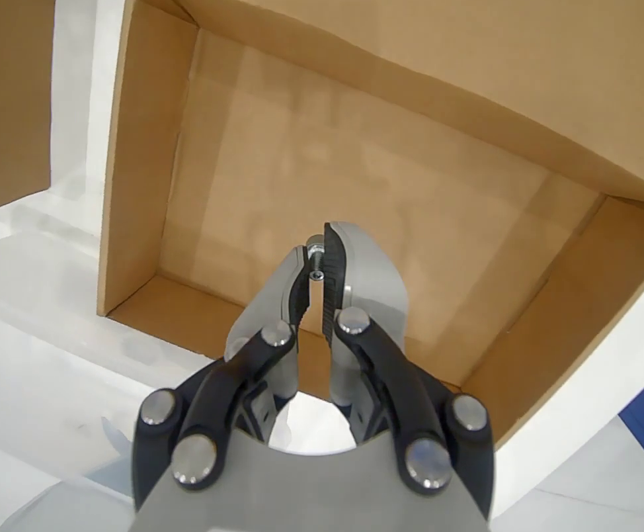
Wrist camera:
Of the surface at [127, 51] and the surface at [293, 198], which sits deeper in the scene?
The surface at [293, 198]
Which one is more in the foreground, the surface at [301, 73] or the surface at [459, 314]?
The surface at [301, 73]
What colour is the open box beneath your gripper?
The box is brown.
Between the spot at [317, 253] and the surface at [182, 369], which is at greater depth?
The surface at [182, 369]
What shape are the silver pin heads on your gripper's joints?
Round
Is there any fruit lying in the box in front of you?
No, there isn't.
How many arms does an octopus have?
An octopus has eight arms.
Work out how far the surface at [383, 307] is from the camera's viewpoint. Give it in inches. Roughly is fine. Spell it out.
Four inches
